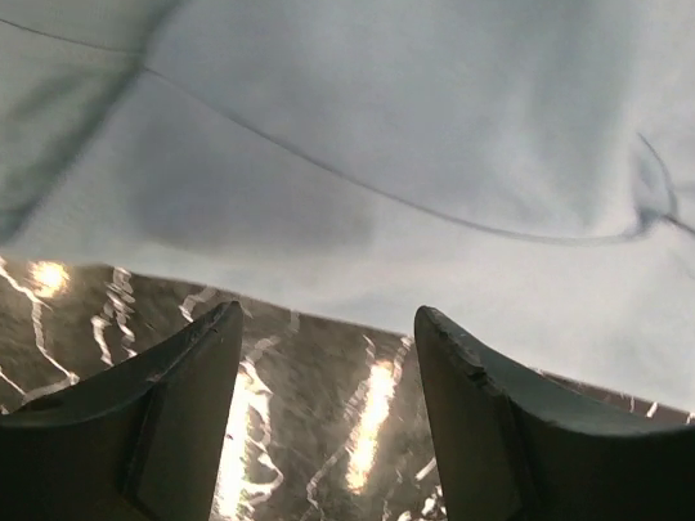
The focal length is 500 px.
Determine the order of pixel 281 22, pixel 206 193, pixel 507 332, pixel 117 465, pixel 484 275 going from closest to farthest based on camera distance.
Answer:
1. pixel 117 465
2. pixel 281 22
3. pixel 206 193
4. pixel 484 275
5. pixel 507 332

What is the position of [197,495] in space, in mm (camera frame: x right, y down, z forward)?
(-32, 50, 105)

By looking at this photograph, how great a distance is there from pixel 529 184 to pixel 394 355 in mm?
103

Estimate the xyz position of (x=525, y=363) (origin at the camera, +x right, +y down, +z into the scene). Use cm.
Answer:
(10.0, 5.8, 28.5)

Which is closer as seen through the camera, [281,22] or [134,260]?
[281,22]

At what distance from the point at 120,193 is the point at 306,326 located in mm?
98

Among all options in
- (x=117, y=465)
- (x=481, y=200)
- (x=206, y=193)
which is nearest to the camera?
(x=117, y=465)

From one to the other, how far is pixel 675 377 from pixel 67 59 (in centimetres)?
39.1

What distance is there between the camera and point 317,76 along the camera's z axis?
0.559 feet

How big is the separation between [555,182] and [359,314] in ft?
0.34

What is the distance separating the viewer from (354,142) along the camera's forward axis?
0.19 metres

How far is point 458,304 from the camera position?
0.25 meters

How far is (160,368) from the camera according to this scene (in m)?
0.09

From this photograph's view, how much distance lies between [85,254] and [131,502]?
12.7cm

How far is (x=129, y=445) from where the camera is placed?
6.9cm

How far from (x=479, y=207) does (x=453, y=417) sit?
12.7 cm

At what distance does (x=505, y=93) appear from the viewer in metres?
0.20

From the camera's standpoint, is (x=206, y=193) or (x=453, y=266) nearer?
(x=206, y=193)

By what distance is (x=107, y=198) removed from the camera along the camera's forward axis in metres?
0.17

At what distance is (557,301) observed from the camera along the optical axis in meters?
0.27

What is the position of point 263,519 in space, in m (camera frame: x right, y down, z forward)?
(-0.048, 0.147, 0.285)

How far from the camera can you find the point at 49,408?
0.07 meters

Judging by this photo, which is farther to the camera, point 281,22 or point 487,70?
point 487,70
